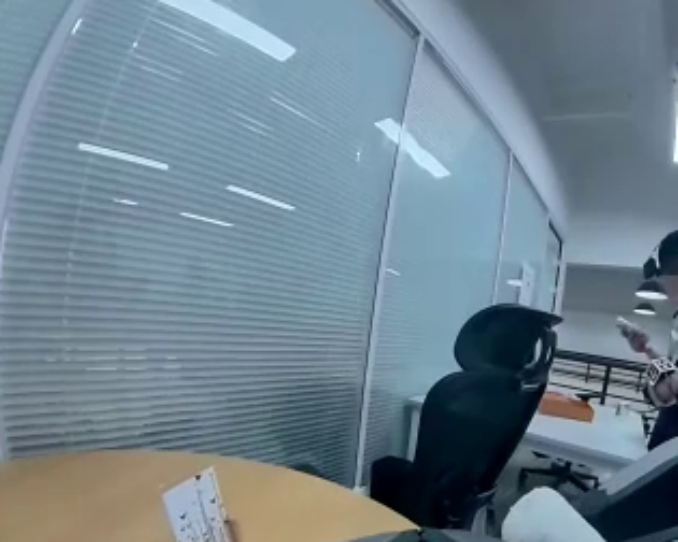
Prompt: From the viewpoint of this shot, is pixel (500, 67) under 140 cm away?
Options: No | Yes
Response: No

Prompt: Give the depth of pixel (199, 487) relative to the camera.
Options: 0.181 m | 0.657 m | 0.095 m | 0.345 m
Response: 0.345 m

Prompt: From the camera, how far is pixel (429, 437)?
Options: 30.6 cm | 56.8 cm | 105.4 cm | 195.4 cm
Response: 56.8 cm

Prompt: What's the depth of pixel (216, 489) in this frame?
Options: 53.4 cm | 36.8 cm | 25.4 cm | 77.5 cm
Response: 36.8 cm

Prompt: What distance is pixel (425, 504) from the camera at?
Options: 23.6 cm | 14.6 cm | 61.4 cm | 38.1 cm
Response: 61.4 cm

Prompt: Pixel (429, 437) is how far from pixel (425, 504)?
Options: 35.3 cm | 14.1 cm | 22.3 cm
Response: 22.3 cm

